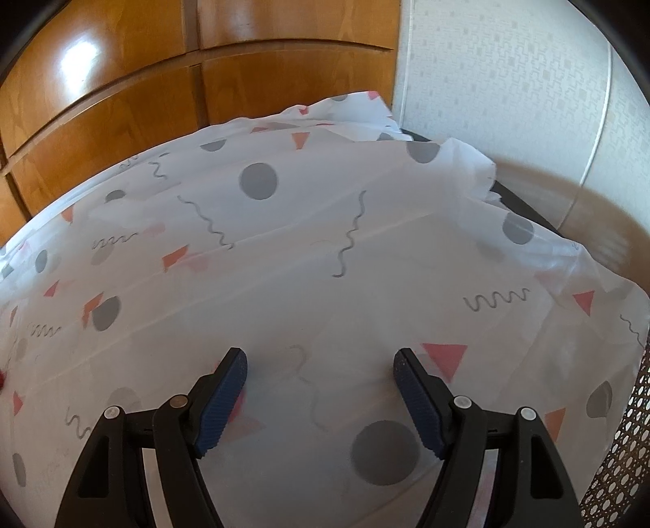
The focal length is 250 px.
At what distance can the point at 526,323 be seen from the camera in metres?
0.13

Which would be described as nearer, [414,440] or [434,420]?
[434,420]

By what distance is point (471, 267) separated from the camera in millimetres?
163

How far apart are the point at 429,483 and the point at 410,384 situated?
0.05 meters

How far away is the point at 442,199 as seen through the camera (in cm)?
18.5

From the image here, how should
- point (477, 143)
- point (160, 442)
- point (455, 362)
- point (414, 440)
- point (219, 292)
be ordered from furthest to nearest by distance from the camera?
point (477, 143) > point (219, 292) > point (455, 362) > point (414, 440) > point (160, 442)

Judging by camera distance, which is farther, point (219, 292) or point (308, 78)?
point (308, 78)

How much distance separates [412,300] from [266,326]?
0.09 metres

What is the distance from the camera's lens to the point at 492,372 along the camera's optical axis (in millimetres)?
111

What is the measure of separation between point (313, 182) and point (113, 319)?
18.2cm

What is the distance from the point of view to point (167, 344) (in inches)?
4.81

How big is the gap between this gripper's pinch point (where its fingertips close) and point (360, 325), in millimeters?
26

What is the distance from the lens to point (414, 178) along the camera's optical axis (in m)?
0.18

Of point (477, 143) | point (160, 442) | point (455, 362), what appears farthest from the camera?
point (477, 143)

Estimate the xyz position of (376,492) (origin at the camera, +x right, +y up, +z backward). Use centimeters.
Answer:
(2.5, -9.0, -7.7)

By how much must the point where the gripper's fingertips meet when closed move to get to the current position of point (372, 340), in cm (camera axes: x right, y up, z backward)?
(2.7, 0.6, 0.2)

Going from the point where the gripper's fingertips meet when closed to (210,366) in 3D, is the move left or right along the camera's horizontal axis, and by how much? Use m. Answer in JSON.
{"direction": "left", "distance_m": 0.058}

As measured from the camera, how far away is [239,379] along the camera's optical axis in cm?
10.2

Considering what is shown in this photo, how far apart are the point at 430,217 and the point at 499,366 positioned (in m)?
0.13

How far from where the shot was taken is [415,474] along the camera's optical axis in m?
0.08

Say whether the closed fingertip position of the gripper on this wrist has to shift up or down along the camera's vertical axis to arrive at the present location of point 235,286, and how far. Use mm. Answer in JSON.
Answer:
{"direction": "up", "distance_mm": 35}

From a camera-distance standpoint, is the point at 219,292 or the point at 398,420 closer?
the point at 398,420

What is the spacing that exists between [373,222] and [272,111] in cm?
31.8

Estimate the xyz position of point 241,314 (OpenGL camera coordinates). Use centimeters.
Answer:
(-4.4, -1.7, -13.7)

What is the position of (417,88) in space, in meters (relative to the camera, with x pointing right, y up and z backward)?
(0.198, 0.396, -0.361)

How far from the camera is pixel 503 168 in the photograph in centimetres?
29.9

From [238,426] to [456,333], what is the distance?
127 mm
